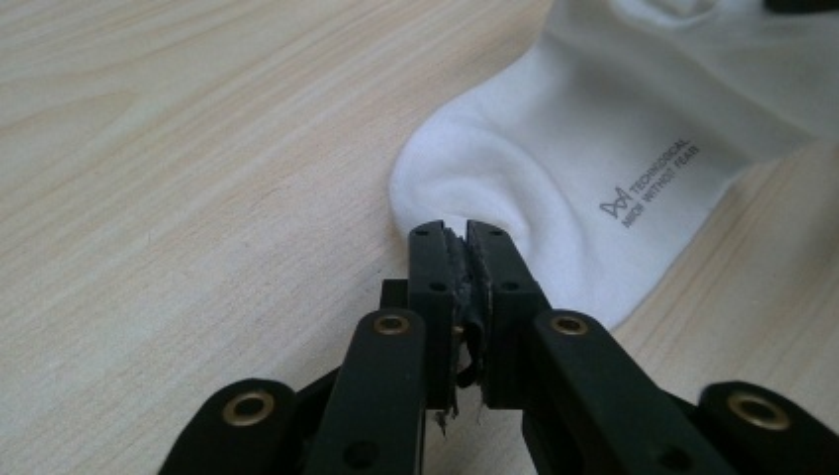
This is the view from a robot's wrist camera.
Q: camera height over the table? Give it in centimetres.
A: 10.8
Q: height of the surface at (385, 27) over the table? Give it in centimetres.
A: 0.0
